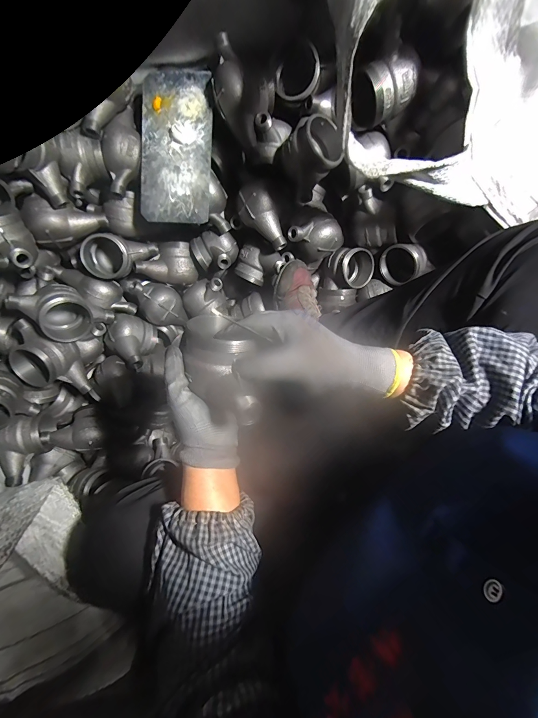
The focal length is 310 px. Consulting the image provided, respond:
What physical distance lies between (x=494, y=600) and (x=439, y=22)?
690mm

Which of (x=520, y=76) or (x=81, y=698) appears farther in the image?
(x=520, y=76)

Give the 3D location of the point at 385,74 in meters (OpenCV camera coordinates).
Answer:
(0.162, -0.393, 0.432)

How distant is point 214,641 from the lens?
0.244 metres

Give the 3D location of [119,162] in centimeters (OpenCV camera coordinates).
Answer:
(-24.6, -32.4, 51.5)

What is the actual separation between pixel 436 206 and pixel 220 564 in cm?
59.5

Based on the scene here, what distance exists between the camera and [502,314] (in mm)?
342

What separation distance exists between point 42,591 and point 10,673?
0.090 m

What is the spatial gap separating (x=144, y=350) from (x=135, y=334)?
0.045 m

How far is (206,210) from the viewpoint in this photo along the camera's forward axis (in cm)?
52.8

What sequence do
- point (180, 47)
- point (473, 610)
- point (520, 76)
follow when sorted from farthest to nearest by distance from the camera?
point (180, 47) > point (520, 76) > point (473, 610)

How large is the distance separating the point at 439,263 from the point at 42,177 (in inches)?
26.41

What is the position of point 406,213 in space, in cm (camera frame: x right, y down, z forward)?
(24.1, -25.6, 54.7)

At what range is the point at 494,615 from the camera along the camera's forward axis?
0.162 m

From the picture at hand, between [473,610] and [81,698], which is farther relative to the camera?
[81,698]

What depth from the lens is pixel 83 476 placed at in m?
0.566

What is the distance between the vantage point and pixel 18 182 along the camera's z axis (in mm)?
471

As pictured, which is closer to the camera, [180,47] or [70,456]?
[180,47]

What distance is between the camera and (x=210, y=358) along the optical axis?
1.000 feet

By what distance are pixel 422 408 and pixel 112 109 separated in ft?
2.044

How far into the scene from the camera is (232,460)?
1.084 feet

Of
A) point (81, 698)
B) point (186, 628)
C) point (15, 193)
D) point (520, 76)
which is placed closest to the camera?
point (186, 628)

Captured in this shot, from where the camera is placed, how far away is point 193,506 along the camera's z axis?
29.1cm
